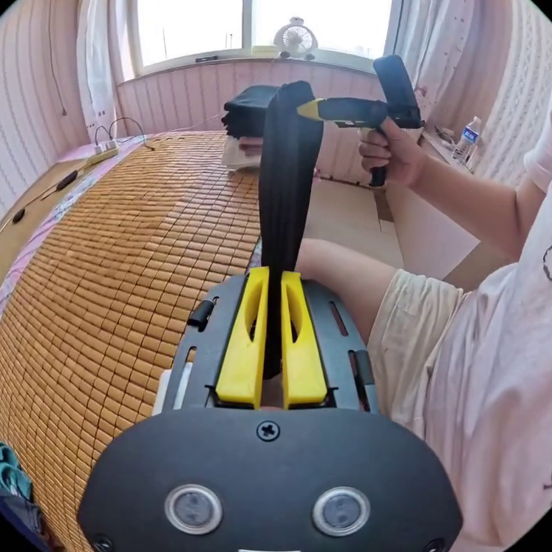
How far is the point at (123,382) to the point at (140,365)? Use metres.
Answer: About 0.06 metres.
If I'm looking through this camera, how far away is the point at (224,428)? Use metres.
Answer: About 0.05 metres.
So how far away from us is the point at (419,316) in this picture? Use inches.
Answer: About 12 inches.
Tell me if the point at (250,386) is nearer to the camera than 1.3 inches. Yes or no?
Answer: No.
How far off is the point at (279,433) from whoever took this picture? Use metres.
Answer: About 0.05 metres.
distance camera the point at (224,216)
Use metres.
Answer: About 0.62 metres.
